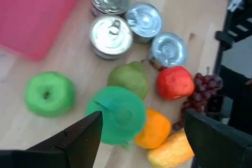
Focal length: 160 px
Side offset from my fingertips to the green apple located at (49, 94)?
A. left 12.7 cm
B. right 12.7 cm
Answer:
A.
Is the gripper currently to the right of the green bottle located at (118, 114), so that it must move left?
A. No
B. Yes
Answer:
B.
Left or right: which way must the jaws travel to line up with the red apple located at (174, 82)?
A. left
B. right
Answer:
B.
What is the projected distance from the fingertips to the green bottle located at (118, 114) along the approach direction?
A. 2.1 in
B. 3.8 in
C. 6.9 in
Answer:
A.
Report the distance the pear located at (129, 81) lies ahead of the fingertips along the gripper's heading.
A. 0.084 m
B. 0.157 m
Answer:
B.
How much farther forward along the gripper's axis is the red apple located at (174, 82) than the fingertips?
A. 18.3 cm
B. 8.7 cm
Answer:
A.
